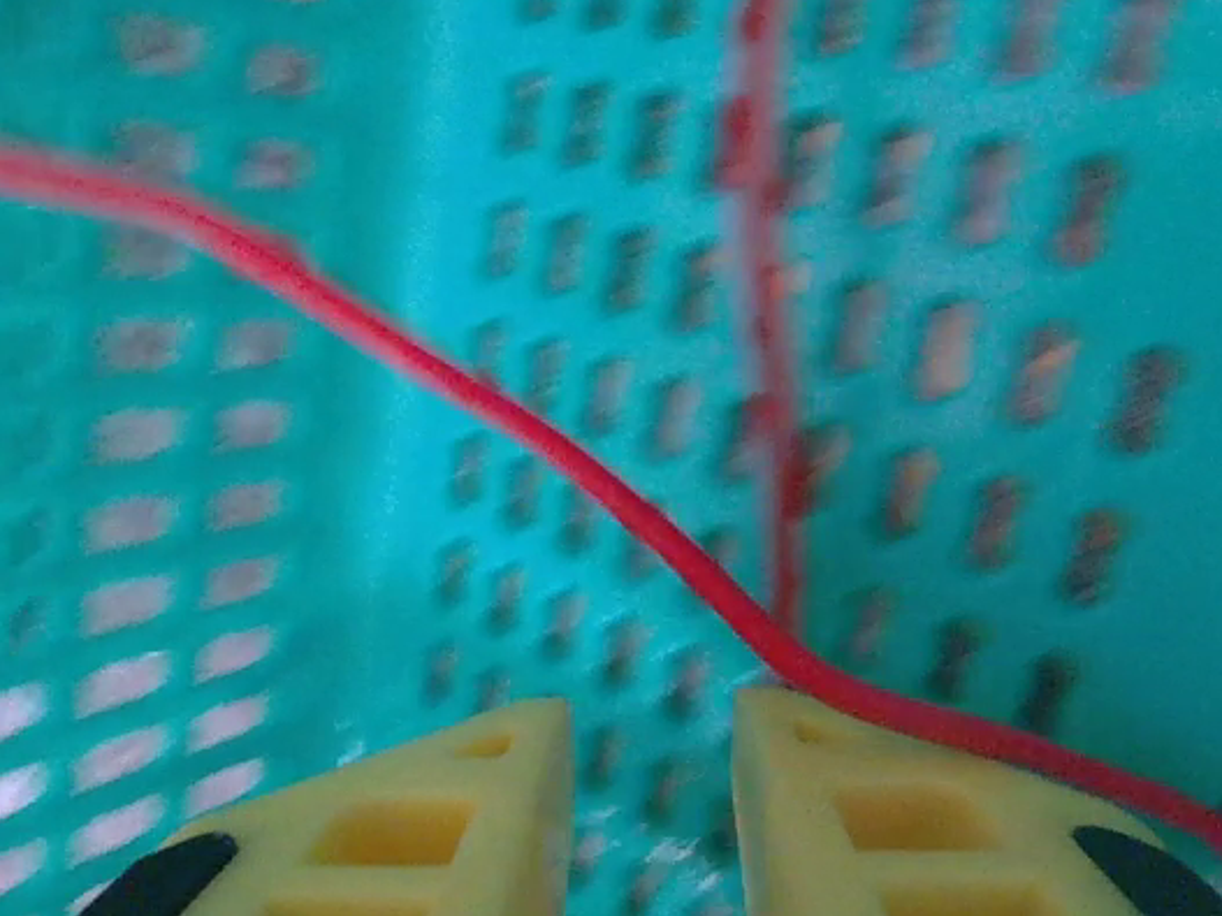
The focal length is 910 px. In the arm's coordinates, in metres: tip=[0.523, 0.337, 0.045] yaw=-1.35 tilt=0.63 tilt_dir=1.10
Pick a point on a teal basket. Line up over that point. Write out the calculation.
Teal basket: pixel (209, 560)
Spot straight below the gripper: (701, 697)
Offset right in the image ≈ -0.055 m
Offset up in the image ≈ 0.014 m
Image right, in the arm's axes = (cos(yaw), sin(yaw)) = (cos(-1.35), sin(-1.35)) = (0.219, -0.976)
Image up, in the arm's axes = (-sin(yaw), cos(yaw)) = (0.976, 0.219)
Move = offset right * image right + offset up * image up = -0.055 * (0.219, -0.976) + 0.014 * (0.976, 0.219) = (0.002, 0.057) m
New position = tip + move = (0.523, 0.337) + (0.002, 0.057) = (0.525, 0.394) m
Length of the move = sqrt(0.002^2 + 0.057^2) = 0.057 m
Lined up before moving (within 0.02 m)? 0.057 >= 0.02, so no
